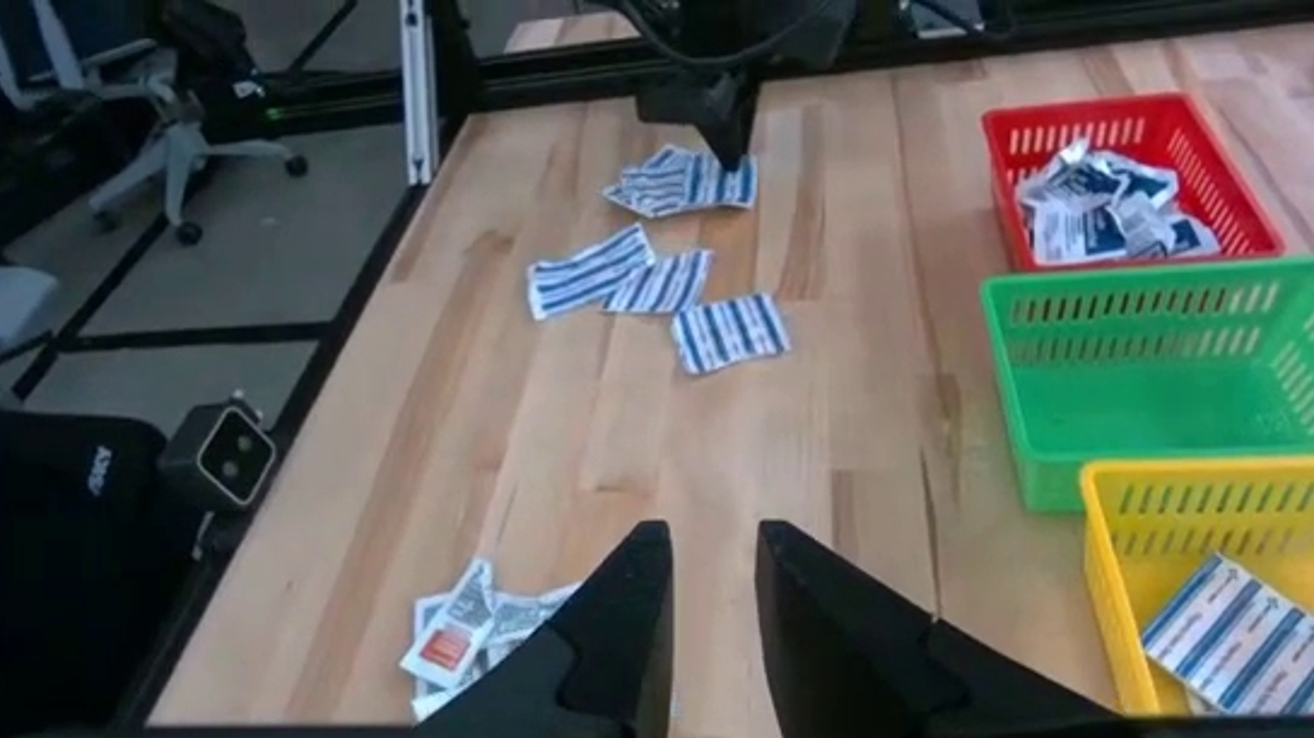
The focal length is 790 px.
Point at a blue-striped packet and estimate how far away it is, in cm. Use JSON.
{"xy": [726, 334], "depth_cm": 46.7}
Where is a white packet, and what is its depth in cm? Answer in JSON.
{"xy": [449, 642], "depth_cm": 36.1}
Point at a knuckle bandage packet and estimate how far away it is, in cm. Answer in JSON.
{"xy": [1257, 659], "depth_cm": 29.1}
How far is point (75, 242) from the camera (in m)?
2.478
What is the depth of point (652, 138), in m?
0.632
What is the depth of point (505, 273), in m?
0.545
